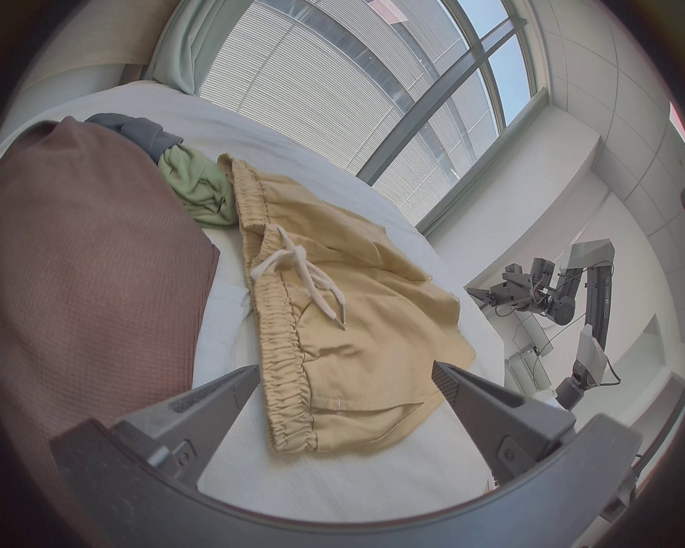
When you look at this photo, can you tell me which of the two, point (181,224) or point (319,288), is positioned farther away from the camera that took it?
Point (319,288).
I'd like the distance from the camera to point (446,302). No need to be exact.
About 38 centimetres.
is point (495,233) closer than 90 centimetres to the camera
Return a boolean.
False
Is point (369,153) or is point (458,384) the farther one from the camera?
Point (369,153).
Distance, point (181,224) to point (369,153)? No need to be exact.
About 152 centimetres.
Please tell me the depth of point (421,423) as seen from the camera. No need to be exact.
About 15 centimetres.
